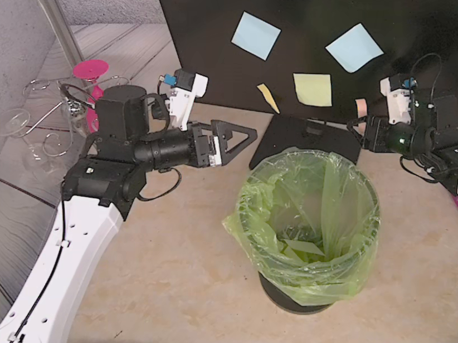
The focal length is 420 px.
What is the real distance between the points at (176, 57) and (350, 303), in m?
0.636
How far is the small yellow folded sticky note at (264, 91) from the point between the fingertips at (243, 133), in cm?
25.0
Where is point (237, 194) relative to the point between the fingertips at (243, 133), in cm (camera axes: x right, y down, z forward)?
-1.2, 10.5, 3.2
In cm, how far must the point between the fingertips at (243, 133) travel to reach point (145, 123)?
16.9
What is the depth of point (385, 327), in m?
0.827
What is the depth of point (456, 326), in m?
0.829
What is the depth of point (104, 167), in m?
0.523
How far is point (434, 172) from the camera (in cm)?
63.1
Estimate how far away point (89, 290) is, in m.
0.429
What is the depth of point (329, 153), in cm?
77.2
